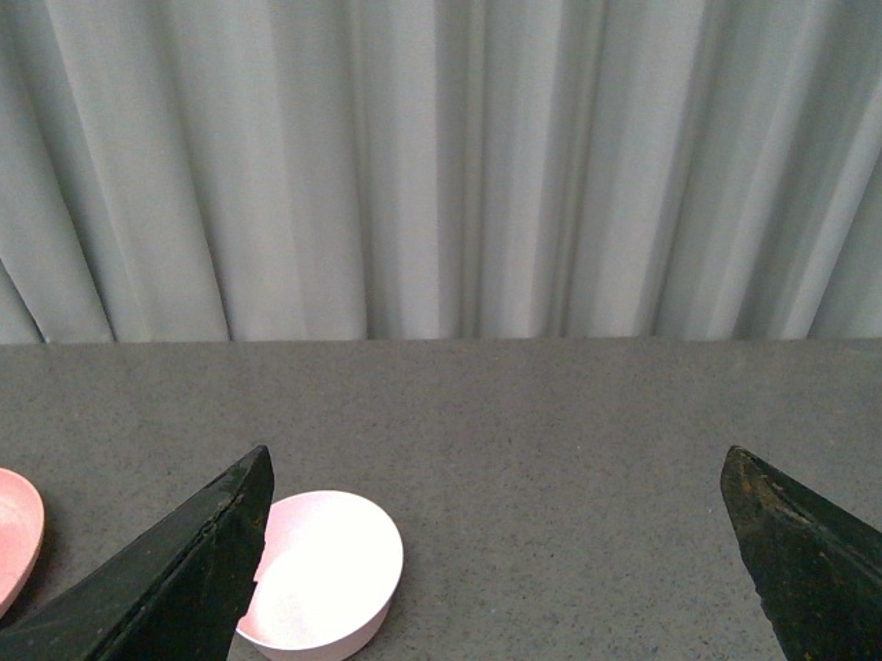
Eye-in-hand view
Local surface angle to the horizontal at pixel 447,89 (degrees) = 90
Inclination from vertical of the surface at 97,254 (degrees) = 0
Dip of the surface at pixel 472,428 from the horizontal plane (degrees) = 0
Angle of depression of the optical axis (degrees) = 30
